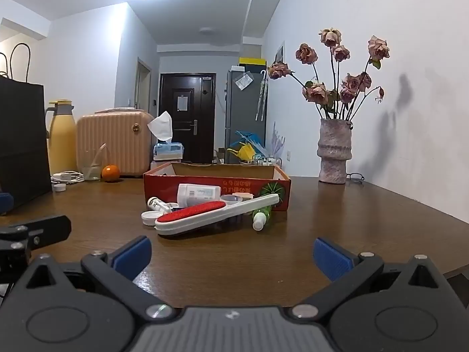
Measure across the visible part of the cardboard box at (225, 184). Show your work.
Actual size ≈ 32.3 cm
Opposite edges: (144, 178), (290, 189)
Size in pixels = √((290 − 144)² + (189 − 178)²) = 146 px
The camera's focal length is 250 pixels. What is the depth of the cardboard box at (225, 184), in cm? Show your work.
Depth = focal length × actual size ÷ size in pixels = 250 × 32.3 ÷ 146 = 55.3 cm
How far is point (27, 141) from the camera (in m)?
0.487
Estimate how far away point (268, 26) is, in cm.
310.6
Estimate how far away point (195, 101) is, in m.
4.930
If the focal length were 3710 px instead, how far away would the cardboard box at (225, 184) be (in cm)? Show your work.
Depth = focal length × actual size ÷ size in pixels = 3710 × 32.3 ÷ 146 = 820.8 cm
